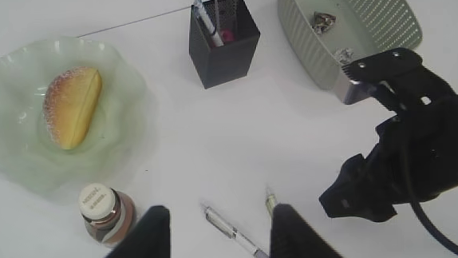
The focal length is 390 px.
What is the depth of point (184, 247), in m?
0.51
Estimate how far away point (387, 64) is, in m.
0.34
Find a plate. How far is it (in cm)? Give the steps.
Position in the image: (15, 146)
Edges: (43, 40), (76, 179)
Size in pixels = √((76 - 43)² + (179 - 40)²) = 143 px
Real size ≈ 19.7 cm
Distance from the camera = focal length × real size / size in pixels = 390 × 19.7 / 143 = 53.7 cm
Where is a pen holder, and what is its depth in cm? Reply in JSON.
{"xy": [224, 63], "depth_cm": 54.3}
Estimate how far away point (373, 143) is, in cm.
58.6
